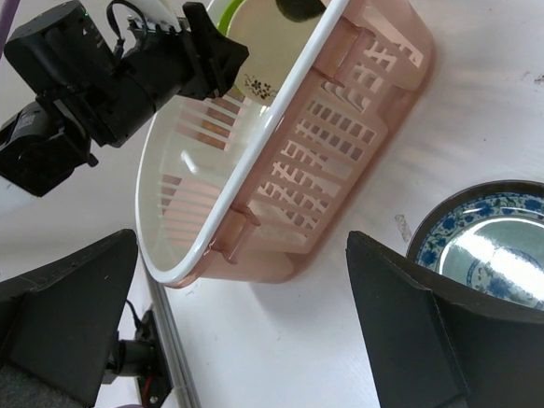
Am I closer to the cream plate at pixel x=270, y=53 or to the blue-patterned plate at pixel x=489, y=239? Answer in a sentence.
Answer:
Between the cream plate at pixel x=270, y=53 and the blue-patterned plate at pixel x=489, y=239, my fingertips are closest to the blue-patterned plate.
